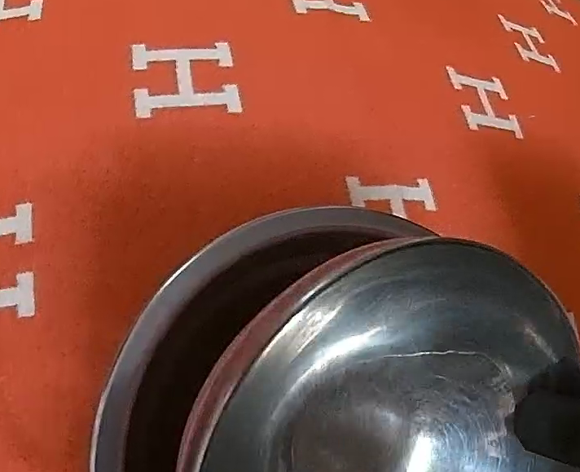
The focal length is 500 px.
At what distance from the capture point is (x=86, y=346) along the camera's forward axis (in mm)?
157

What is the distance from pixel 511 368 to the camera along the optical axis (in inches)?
5.20

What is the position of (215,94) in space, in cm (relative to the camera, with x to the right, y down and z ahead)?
(-3.0, -6.3, 21.4)

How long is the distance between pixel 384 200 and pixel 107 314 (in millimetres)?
127

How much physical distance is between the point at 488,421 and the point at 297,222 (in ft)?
0.261

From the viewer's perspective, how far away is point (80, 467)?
14.0 centimetres

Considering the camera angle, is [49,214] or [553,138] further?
[553,138]

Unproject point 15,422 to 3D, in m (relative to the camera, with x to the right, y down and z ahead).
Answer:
(-0.090, 0.059, 0.139)

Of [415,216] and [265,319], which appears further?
[415,216]

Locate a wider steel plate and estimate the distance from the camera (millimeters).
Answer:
(131, 376), 111 millimeters

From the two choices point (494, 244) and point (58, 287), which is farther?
point (494, 244)

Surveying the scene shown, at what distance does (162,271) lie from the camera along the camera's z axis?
17.6 cm

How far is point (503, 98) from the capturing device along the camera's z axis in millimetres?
288

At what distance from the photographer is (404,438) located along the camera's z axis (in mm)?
134

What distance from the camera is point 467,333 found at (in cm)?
13.0

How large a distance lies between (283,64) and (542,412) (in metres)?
0.184

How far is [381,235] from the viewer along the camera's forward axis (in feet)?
0.499

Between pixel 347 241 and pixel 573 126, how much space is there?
0.262m
